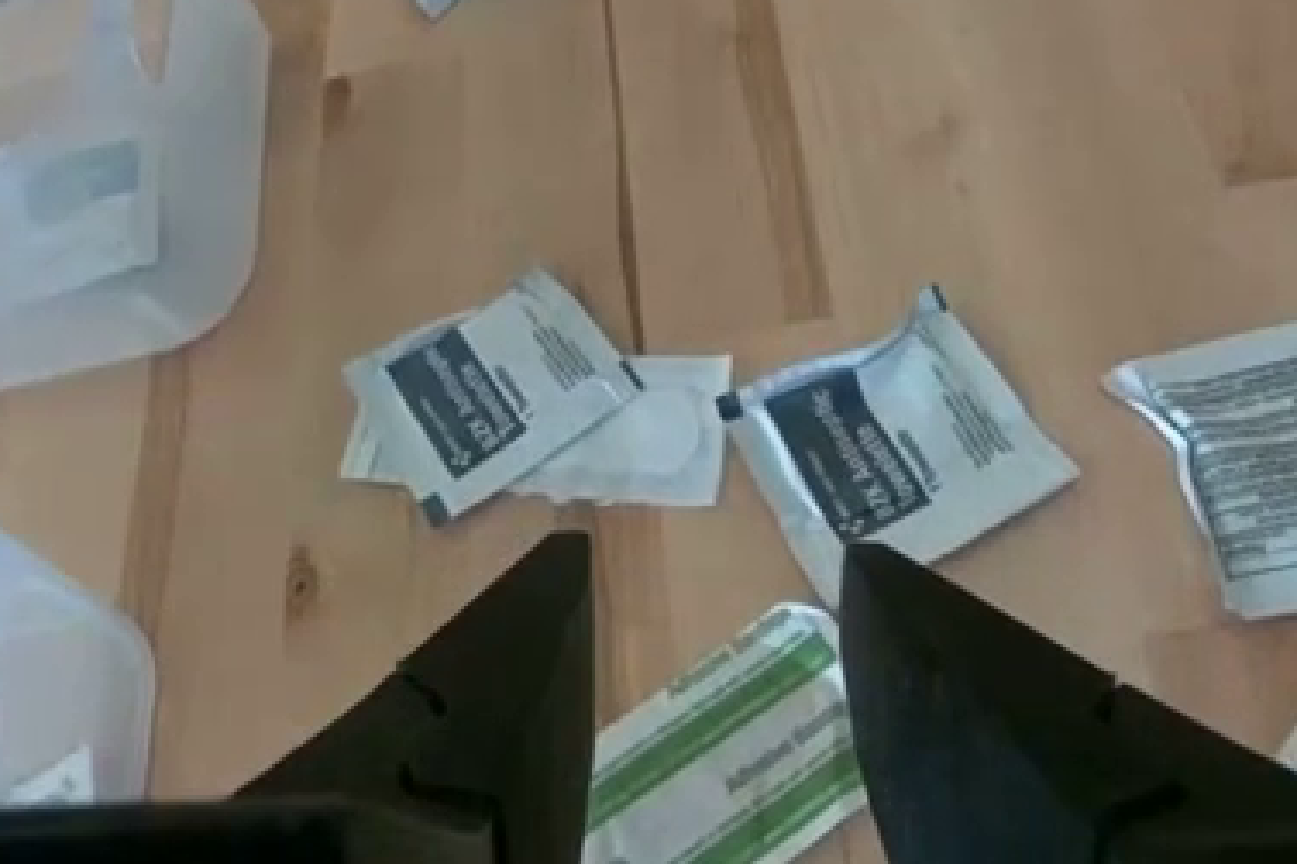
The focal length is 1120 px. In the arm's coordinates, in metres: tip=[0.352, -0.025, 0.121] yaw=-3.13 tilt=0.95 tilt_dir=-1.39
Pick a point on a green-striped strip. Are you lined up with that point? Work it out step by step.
Green-striped strip: pixel (827, 779)
Going straight down, the gripper lands at: (829, 831)
Gap right in the picture ~ 0.000 m
Gap up in the picture ~ 0.009 m
Picture right, in the arm's axes = (cos(yaw), sin(yaw)) = (cos(-3.13), sin(-3.13)) = (-1.000, -0.012)
Picture up, in the arm's axes = (-sin(yaw), cos(yaw)) = (0.012, -1.000)
Move = gap right * picture right + gap up * picture up = 0.000 * (-1.000, -0.012) + 0.009 * (0.012, -1.000) = (0.000, -0.009) m
Goal = tip + move = (0.352, -0.025) + (0.000, -0.009) = (0.352, -0.034) m
Length of the move = sqrt(0.000**2 + (-0.009)**2) = 0.009 m
Lined up (within 0.02 m)? 0.009 < 0.02, so yes
